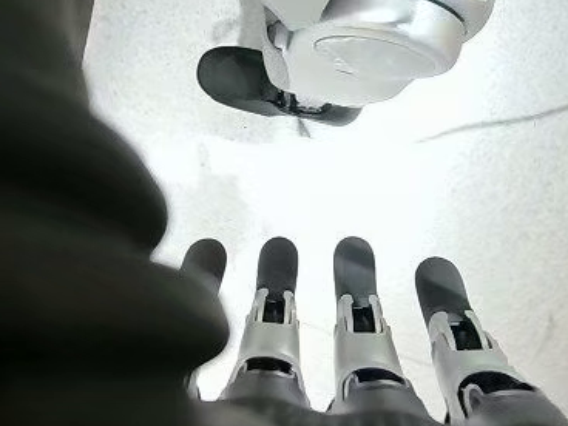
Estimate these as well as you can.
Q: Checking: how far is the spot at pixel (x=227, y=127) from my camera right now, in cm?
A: It's roughly 55.7cm from the lens.
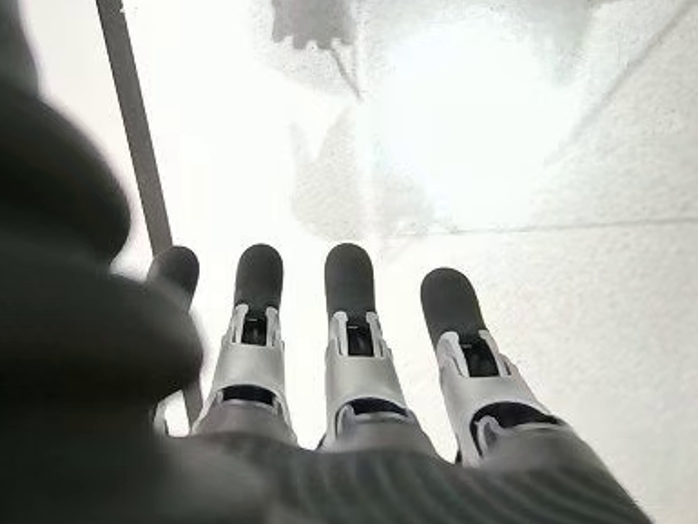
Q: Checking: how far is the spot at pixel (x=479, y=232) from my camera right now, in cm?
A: It's roughly 59.7cm from the lens.
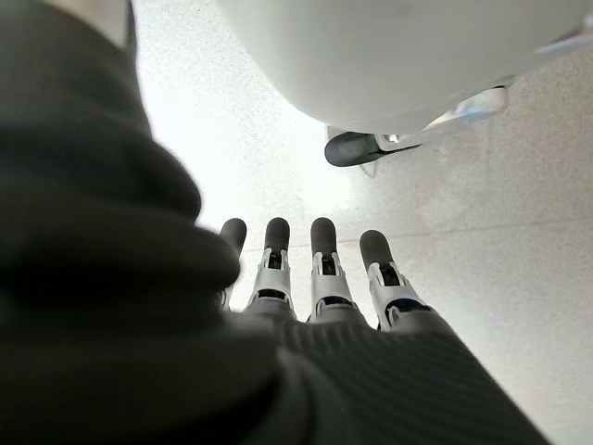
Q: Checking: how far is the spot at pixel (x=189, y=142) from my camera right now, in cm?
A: It's roughly 59.3cm from the lens.
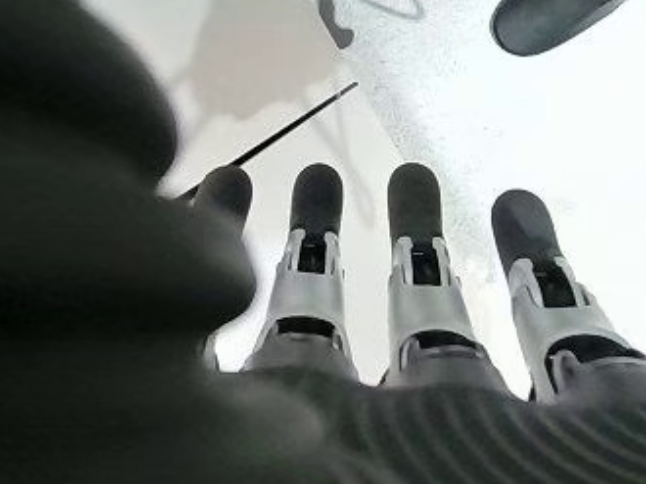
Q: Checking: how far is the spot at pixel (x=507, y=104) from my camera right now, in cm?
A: It's roughly 54.5cm from the lens.
